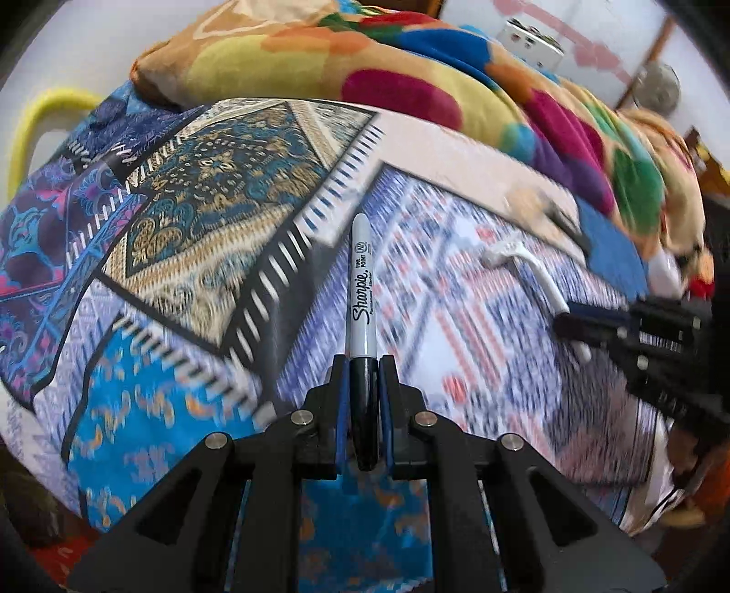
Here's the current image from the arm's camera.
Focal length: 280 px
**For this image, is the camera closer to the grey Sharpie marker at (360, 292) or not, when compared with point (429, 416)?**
No

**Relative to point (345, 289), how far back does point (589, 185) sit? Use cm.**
10.9 cm

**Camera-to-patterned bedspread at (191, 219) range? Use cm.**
14.9 cm

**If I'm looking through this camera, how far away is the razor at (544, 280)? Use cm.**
15.9 cm

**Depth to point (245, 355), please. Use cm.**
11.9 cm

